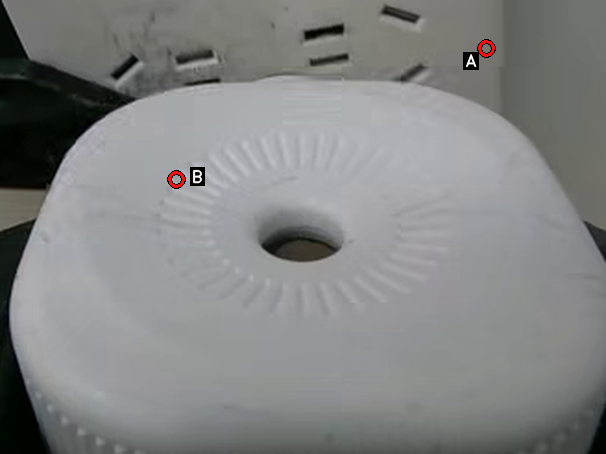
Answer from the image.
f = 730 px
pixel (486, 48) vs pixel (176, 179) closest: pixel (176, 179)
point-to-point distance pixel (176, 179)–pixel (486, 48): 67 mm
